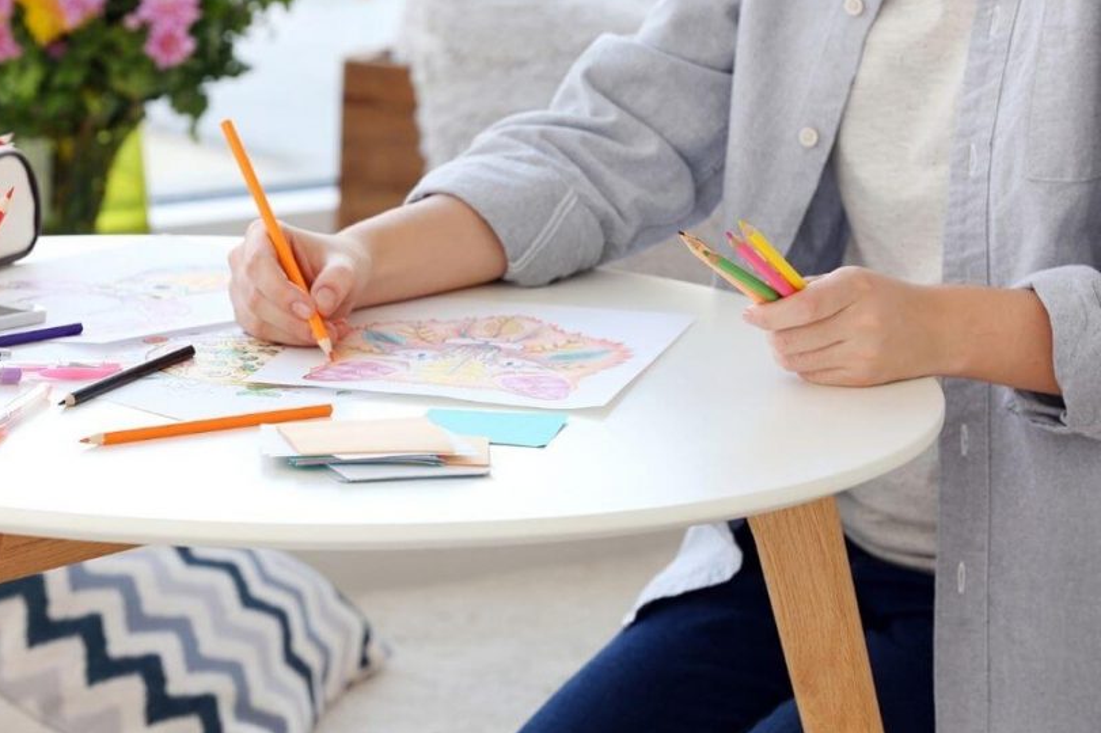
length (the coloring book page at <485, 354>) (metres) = 0.3
